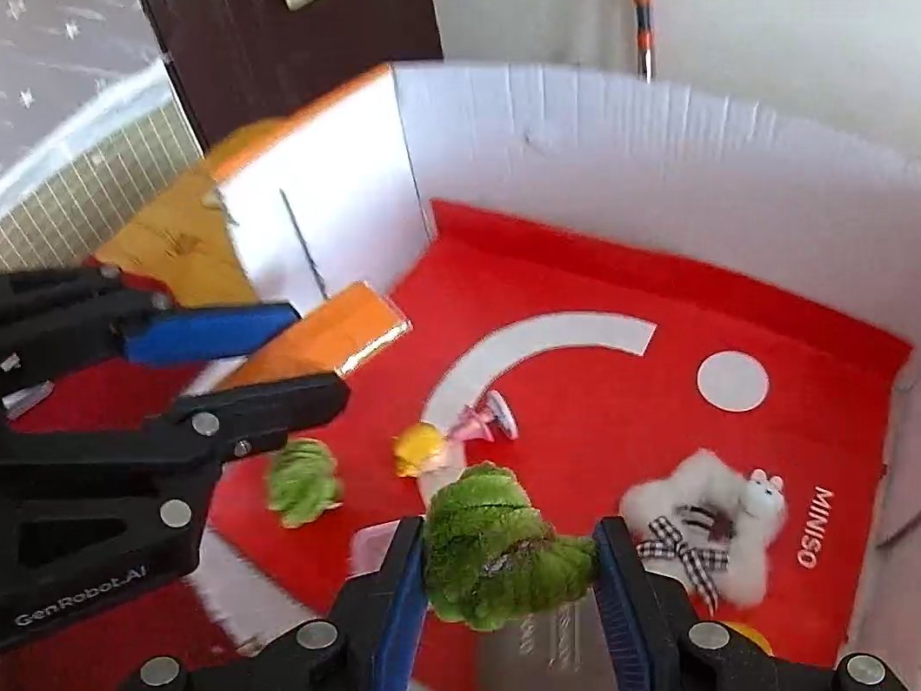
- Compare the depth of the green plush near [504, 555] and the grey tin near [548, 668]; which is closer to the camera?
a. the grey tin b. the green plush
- b.
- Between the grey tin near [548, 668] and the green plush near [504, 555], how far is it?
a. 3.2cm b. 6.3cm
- b.
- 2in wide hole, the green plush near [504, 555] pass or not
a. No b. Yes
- b.
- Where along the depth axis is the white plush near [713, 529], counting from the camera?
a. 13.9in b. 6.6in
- b.
